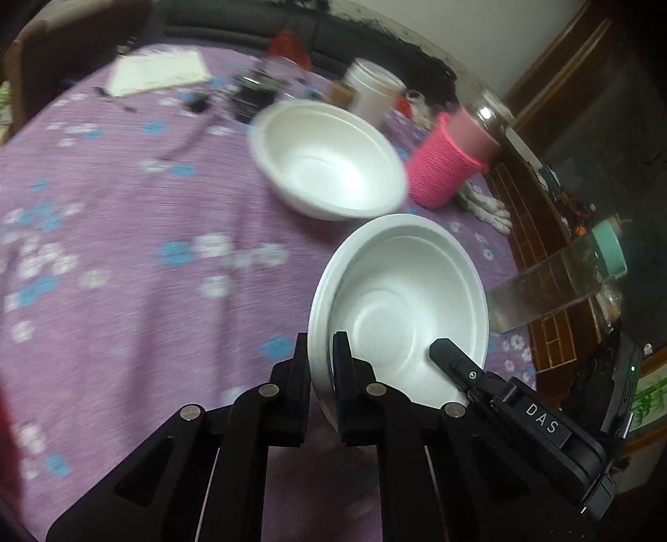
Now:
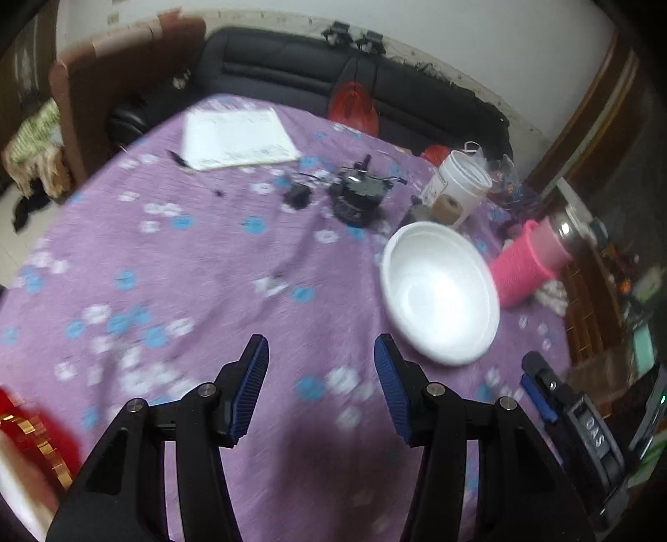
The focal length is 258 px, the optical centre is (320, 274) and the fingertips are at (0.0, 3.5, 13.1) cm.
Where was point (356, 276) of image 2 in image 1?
[243, 158]
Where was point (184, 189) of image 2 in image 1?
[101, 112]
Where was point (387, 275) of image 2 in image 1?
[262, 143]
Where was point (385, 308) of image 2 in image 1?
[263, 174]
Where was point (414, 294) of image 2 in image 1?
[306, 172]
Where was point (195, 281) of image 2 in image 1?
[92, 173]
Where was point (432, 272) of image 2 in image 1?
[331, 157]
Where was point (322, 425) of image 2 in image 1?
[184, 290]
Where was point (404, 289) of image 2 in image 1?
[294, 167]
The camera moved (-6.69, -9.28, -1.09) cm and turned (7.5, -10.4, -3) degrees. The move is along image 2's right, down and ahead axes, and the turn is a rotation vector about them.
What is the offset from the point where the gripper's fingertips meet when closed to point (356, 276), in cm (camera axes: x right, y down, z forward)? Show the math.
Match in image 1: (243, 158)
Lens distortion: too large to triangulate
Depth by eye ≈ 27.3 cm
Right of the camera = (x - centre x) · depth / focal length = (356 - 320) · 27.3 / 258 = 3.8 cm
Down from the camera = (y - centre y) · depth / focal length = (276 - 274) · 27.3 / 258 = 0.2 cm
From the fingertips = (right, down, depth) - fingertips = (3.8, 0.2, 27.3) - (0.0, 3.5, 13.1) = (3.8, -3.3, 14.2) cm
Is that point where the fingertips would close? no
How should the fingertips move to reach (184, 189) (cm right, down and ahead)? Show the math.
Match in image 1: (101, 112)
Lens distortion: too large to triangulate
Depth by eye ≈ 27.8 cm
Right of the camera ≈ -17.0 cm
Down from the camera ≈ -10.6 cm
From the fingertips = (right, down, depth) - fingertips = (-17.0, -10.6, 27.8) - (0.0, 3.5, 13.1) = (-17.0, -14.1, 14.7) cm
Is that point where the fingertips would close? no
